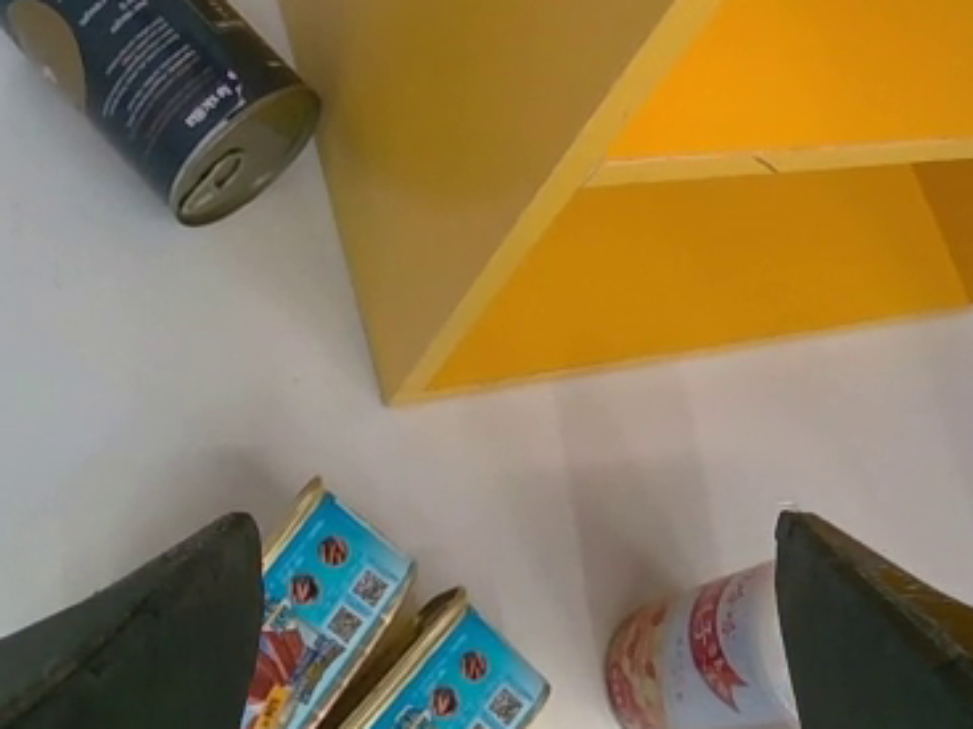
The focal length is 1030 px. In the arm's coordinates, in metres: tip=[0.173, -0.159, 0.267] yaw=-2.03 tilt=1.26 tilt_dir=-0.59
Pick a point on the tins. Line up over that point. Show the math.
Tins: pixel (379, 693)
Going straight down, the gripper lands at: (287, 690)
Gap right in the image ≈ 0.030 m
Gap up in the image ≈ -0.001 m
Image right, in the arm's axes = (cos(yaw), sin(yaw)) = (cos(-2.03), sin(-2.03)) = (-0.443, -0.896)
Image up, in the arm's axes = (-sin(yaw), cos(yaw)) = (0.896, -0.443)
Move = gap right · image right + gap up · image up = 0.030 · (-0.443, -0.896) + (-0.001) · (0.896, -0.443) = (-0.014, -0.026) m
New position = tip + move = (0.173, -0.159) + (-0.014, -0.026) = (0.159, -0.185) m
Length of the move = √((-0.014)² + (-0.026)²) = 0.030 m
Already lined up (within 0.02 m)? 0.030 ≥ 0.02, so no
